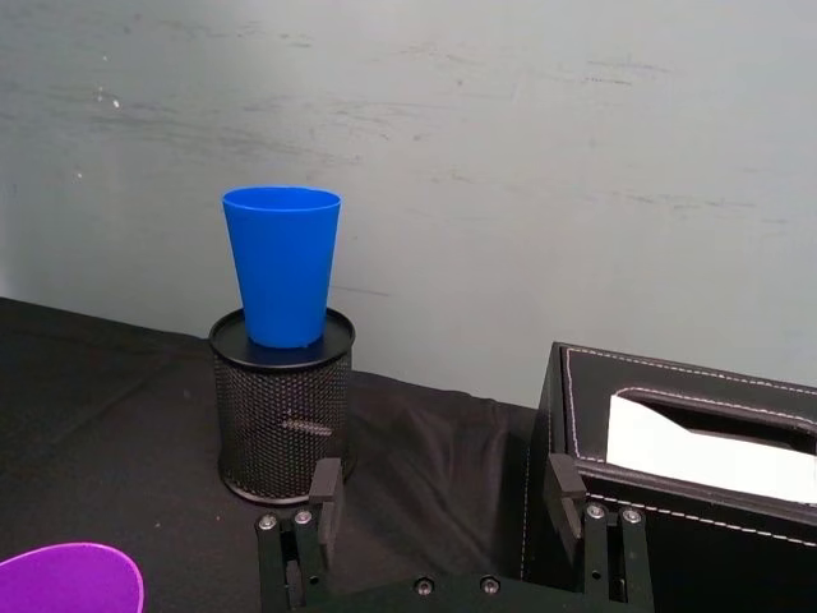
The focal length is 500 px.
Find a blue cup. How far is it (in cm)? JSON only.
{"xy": [282, 229], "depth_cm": 24.5}
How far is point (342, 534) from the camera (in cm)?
28.3
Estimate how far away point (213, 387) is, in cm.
40.4
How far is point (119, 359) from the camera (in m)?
0.433
